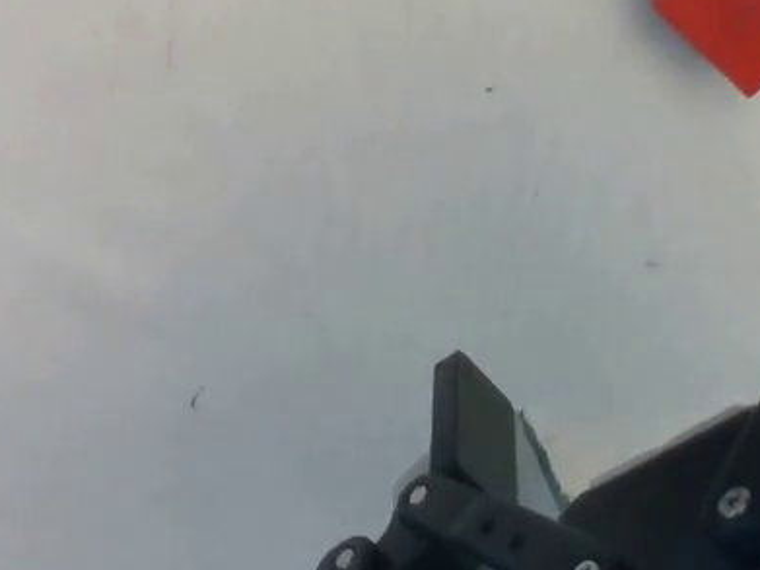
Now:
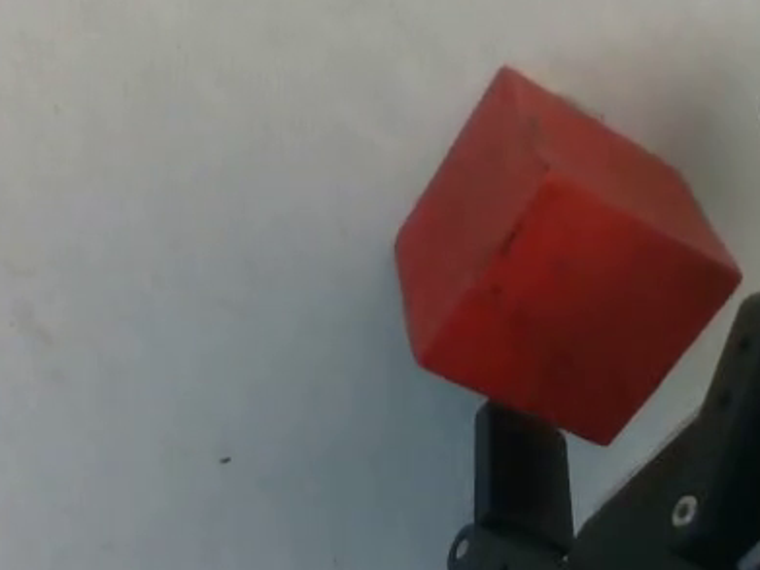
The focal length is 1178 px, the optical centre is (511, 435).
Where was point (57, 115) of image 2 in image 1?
out of view
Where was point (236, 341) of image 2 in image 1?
[524, 1]
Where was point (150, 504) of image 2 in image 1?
[434, 112]
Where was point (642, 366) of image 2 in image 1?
out of view
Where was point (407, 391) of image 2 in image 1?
[619, 67]
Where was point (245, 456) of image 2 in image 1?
[504, 91]
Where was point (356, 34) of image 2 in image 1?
out of view
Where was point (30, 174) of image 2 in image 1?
out of view
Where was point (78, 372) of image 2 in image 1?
out of view
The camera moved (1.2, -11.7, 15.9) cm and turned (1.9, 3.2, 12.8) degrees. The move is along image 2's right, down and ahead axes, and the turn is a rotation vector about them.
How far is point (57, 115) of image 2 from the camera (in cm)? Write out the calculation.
Same point in image 1: out of view, so can't triangulate
Depth by eye ≈ 24.2 cm
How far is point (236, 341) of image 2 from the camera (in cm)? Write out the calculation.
Same point in image 1: (524, 1)
Lens distortion: small
Without the rotation = (524, 1) rotated by (-1.9, -3.2, -12.8) degrees = (368, 58)
Shift in y = 58 − 341 = -283 px
Pixels from centre = 58 − 435 = -377 px
Depth = (focal length × move down − pixels from centre × move ahead) / shift = (1178 × (-11.7) − (-377) × 15.9) / (-283) = (-13782.6 − (-5994.3)) / (-283) = -7788.3 / (-283) = 27.5 cm
